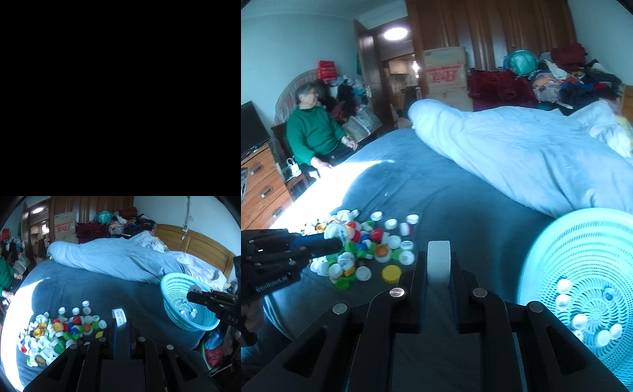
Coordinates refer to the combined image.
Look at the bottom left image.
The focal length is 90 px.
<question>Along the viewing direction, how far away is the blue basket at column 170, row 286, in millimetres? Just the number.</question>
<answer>448</answer>
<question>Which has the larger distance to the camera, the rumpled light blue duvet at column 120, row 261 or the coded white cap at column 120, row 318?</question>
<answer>rumpled light blue duvet</answer>
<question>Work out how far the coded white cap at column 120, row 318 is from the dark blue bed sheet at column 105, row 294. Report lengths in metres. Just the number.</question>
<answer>0.354</answer>
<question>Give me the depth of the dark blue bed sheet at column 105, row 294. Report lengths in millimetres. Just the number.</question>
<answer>460</answer>
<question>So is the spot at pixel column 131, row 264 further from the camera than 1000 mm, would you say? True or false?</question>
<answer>false</answer>
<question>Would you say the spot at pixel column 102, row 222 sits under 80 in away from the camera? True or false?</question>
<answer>true</answer>
